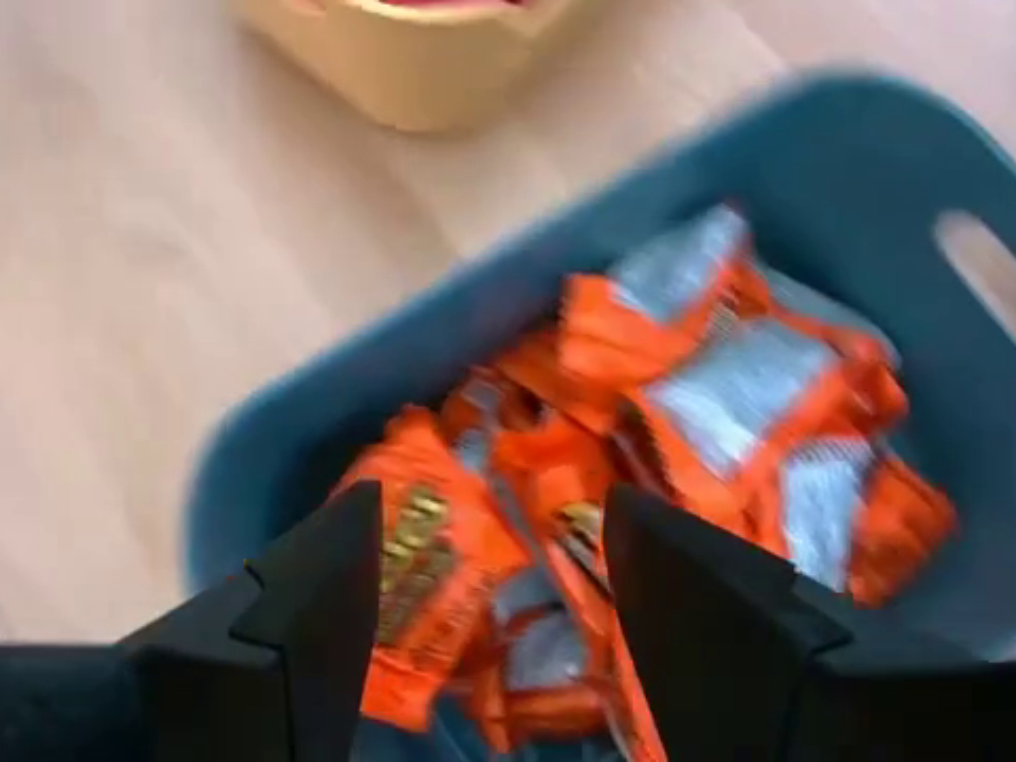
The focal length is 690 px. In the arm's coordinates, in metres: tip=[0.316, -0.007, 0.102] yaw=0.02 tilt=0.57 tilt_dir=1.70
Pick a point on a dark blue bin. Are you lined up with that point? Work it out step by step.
Dark blue bin: pixel (849, 157)
Spot straight below the gripper: (492, 511)
Error right in the picture ≈ 0.093 m
Error up in the picture ≈ 0.089 m
Picture right, in the arm's axes = (cos(yaw), sin(yaw)) = (cos(0.02), sin(0.02)) = (1.000, 0.020)
Picture up, in the arm's axes = (-sin(yaw), cos(yaw)) = (-0.020, 1.000)
Move = error right · picture right + error up · picture up = 0.093 · (1.000, 0.020) + 0.089 · (-0.020, 1.000) = (0.091, 0.091) m
New position = tip + move = (0.316, -0.007) + (0.091, 0.091) = (0.407, 0.084) m
Length of the move = √(0.091² + 0.091²) = 0.129 m
Lined up (within 0.02 m)? 0.129 ≥ 0.02, so no
